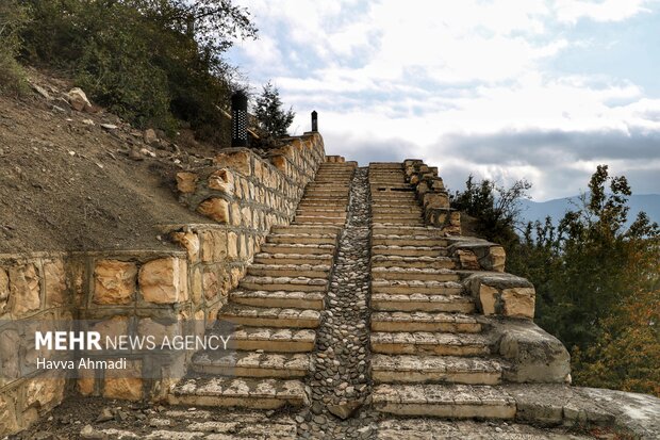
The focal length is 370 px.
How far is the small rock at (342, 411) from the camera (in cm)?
274.6
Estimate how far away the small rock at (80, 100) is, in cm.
443.8
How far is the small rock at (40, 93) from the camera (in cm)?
412.5
